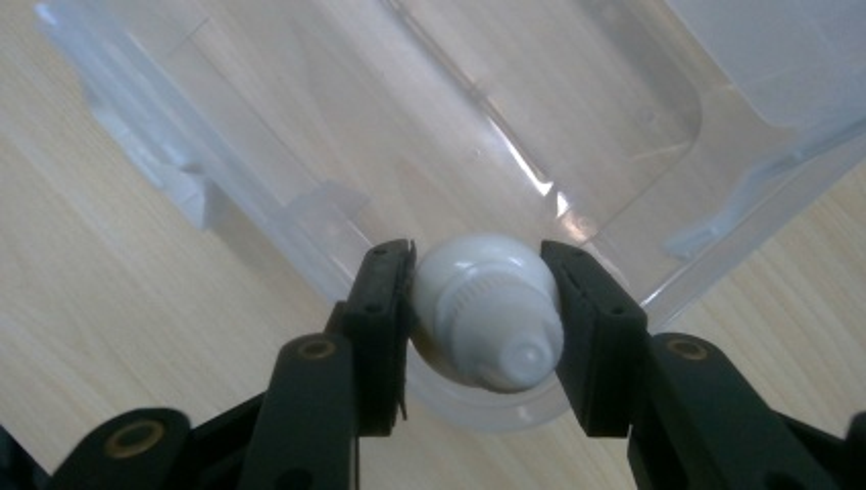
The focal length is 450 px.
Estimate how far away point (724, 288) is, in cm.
23.3
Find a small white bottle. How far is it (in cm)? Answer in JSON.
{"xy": [485, 297], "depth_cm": 7.7}
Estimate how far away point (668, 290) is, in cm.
23.1
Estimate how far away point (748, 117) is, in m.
0.225
